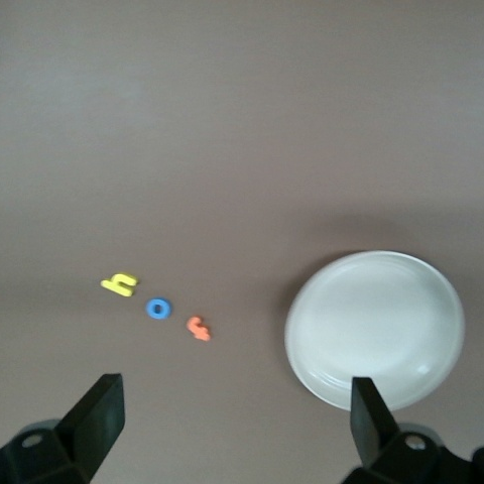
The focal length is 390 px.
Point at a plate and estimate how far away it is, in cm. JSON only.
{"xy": [377, 315], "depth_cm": 45.4}
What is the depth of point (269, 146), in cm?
41.1
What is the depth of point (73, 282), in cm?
44.4
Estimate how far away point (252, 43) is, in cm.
38.7
